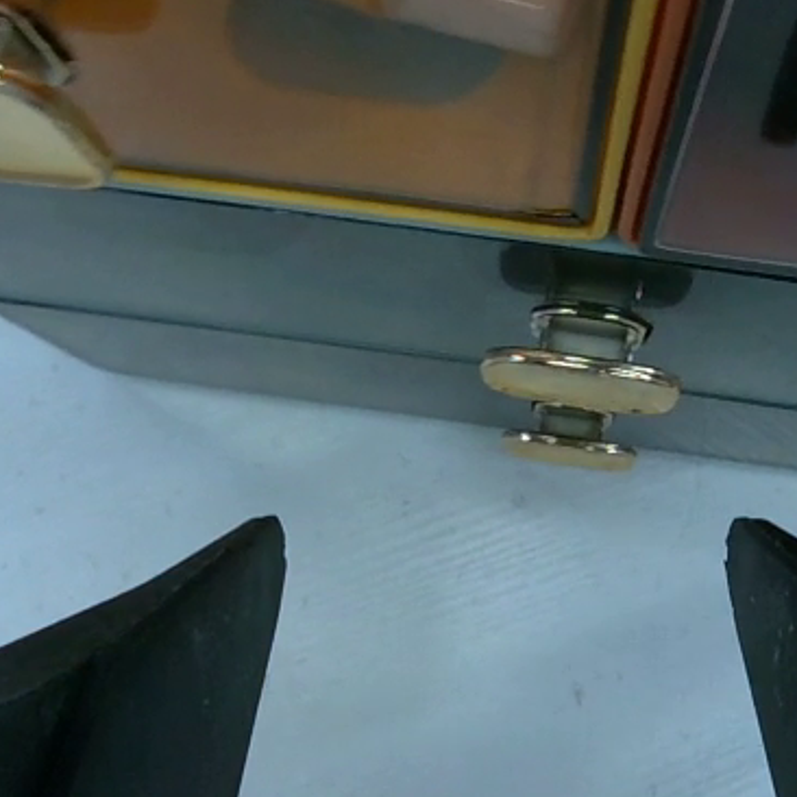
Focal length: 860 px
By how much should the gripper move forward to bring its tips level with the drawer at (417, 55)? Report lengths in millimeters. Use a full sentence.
The forward distance from the fingertips along the tool axis to the drawer at (417, 55) is 15 mm.
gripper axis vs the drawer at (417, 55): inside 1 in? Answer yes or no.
No
